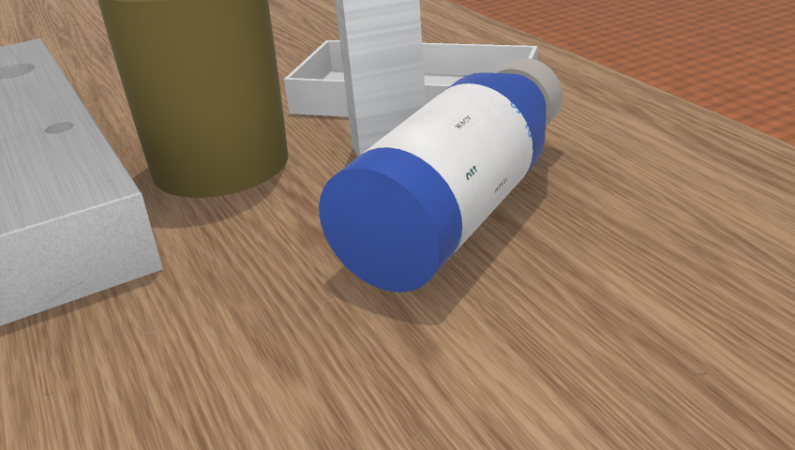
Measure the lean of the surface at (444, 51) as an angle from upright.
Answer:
0 deg
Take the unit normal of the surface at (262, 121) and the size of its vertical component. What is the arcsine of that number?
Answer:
2 deg
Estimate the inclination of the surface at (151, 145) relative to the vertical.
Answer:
3 deg
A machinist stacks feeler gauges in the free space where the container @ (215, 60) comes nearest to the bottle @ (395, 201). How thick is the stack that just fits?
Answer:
6.1 cm
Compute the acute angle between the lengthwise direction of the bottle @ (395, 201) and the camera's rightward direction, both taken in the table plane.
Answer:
59 deg
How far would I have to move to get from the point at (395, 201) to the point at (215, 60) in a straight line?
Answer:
10.2 cm
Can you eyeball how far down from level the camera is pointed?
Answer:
32 deg
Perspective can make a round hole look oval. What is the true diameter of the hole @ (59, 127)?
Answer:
1.1 cm
